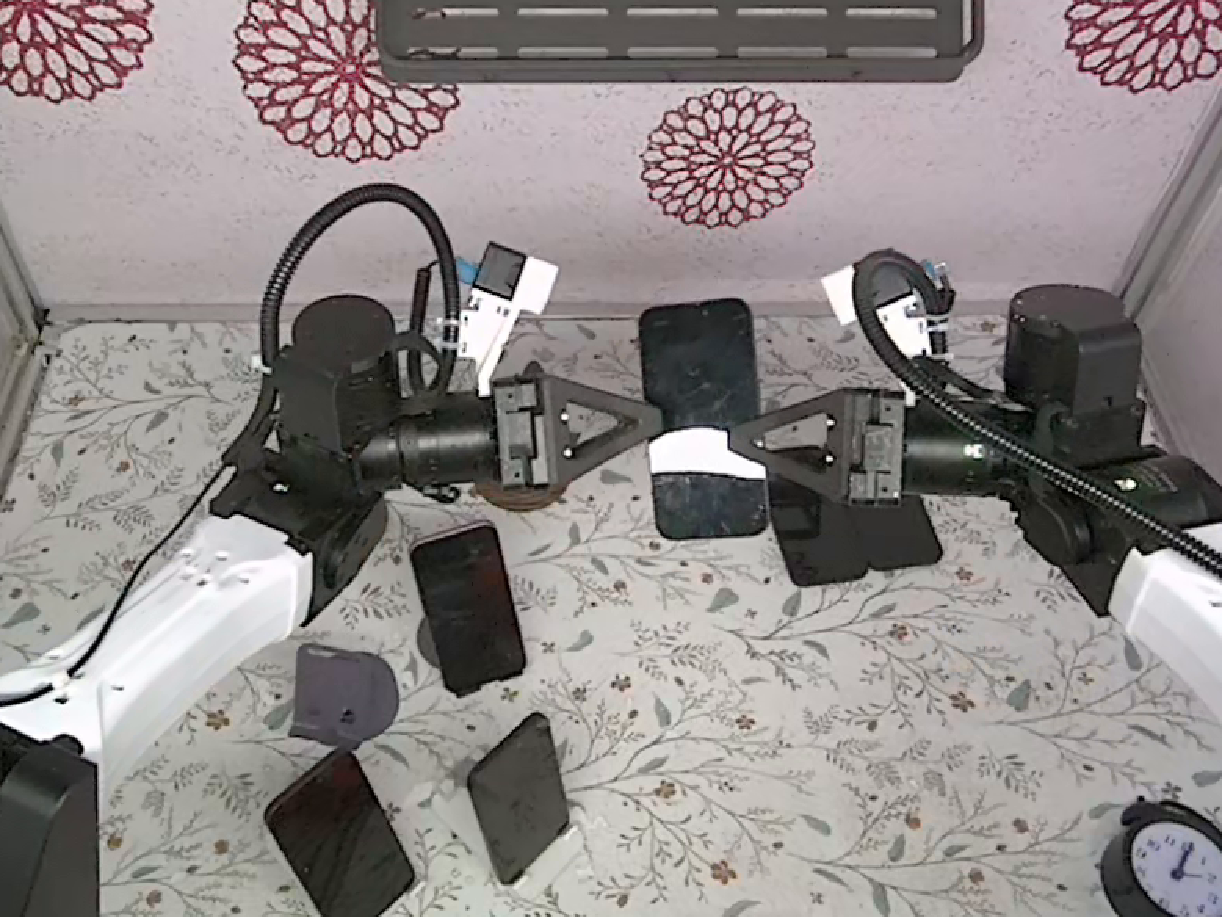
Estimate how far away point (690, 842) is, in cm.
88.1
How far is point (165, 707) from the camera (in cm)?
52.7
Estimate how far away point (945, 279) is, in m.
0.683
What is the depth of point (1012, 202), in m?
1.189
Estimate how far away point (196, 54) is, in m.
1.045
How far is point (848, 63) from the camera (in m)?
0.959
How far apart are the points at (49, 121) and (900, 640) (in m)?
0.906
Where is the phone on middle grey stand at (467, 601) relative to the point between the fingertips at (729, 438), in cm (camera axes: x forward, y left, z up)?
18.6, 17.1, -12.9
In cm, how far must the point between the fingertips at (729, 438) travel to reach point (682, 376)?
4.8
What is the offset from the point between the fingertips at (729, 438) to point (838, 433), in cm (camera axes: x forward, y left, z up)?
-3.4, -5.9, 0.3
